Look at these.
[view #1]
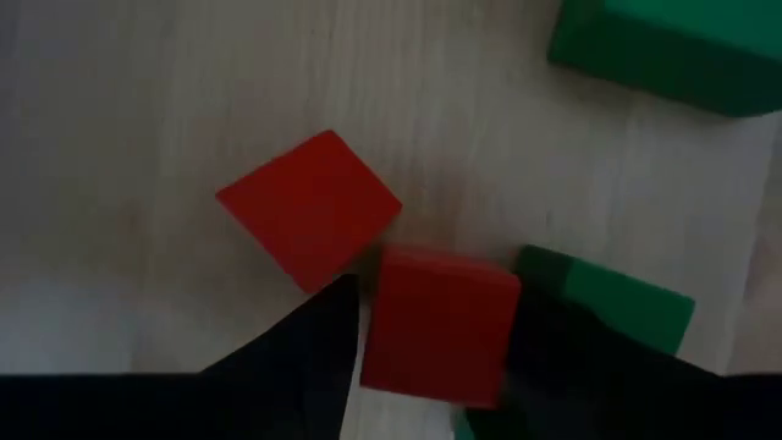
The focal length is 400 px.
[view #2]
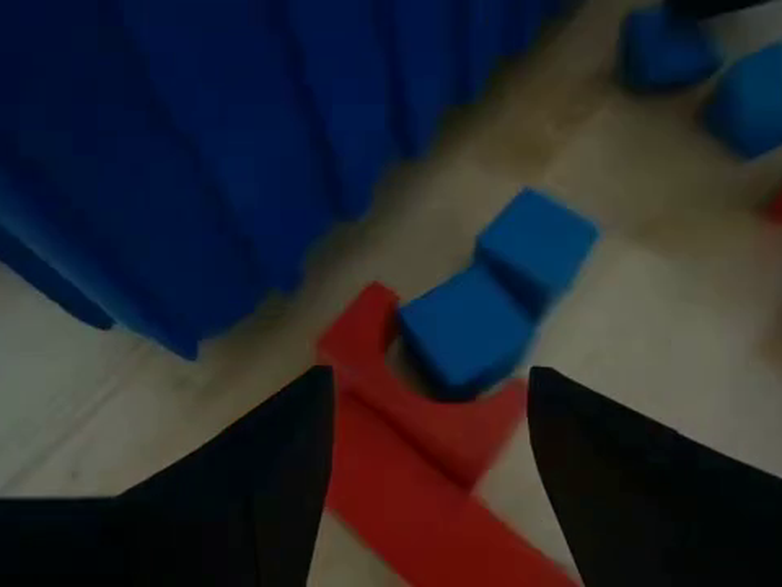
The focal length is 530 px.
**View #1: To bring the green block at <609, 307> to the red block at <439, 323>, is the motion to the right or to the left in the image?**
left

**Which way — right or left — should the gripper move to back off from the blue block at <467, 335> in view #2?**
left

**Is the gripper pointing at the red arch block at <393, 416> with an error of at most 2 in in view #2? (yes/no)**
yes

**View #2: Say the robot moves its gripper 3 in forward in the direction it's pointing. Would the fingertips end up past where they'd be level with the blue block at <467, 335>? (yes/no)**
yes

